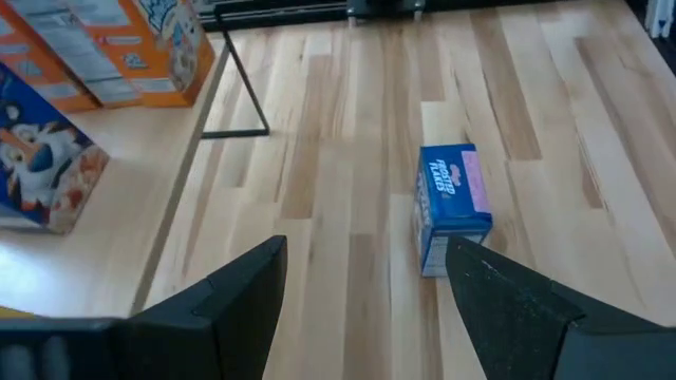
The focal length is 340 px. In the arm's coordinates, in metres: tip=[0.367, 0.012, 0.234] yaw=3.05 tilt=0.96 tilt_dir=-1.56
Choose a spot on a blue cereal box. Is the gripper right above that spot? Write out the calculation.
Blue cereal box: at (53, 162)
Going straight down, the gripper lands at: (394, 363)
Gap right in the picture ≈ -0.214 m
Gap up in the picture ≈ 0.102 m
Picture right, in the arm's axes = (cos(yaw), sin(yaw)) = (cos(3.05), sin(3.05)) = (-0.996, 0.091)
Picture up, in the arm's axes = (-sin(yaw), cos(yaw)) = (-0.091, -0.996)
Move = gap right · picture right + gap up · picture up = -0.214 · (-0.996, 0.091) + 0.102 · (-0.091, -0.996) = (0.204, -0.121) m
Goal = tip + move = (0.367, 0.012) + (0.204, -0.121) = (0.571, -0.109) m
Length of the move = √(0.204² + (-0.121)²) = 0.237 m
Lined up (within 0.02 m)? 0.237 ≥ 0.02, so no
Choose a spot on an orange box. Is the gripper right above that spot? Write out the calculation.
Orange box: at (149, 35)
Going straight down, the gripper lands at: (394, 363)
Gap right in the picture ≈ -0.151 m
Gap up in the picture ≈ 0.185 m
Picture right, in the arm's axes = (cos(yaw), sin(yaw)) = (cos(3.05), sin(3.05)) = (-0.996, 0.091)
Picture up, in the arm's axes = (-sin(yaw), cos(yaw)) = (-0.091, -0.996)
Move = gap right · picture right + gap up · picture up = -0.151 · (-0.996, 0.091) + 0.185 · (-0.091, -0.996) = (0.134, -0.198) m
Goal = tip + move = (0.367, 0.012) + (0.134, -0.198) = (0.501, -0.186) m
Length of the move = √(0.134² + (-0.198)²) = 0.239 m
Lined up (within 0.02 m)? 0.239 ≥ 0.02, so no
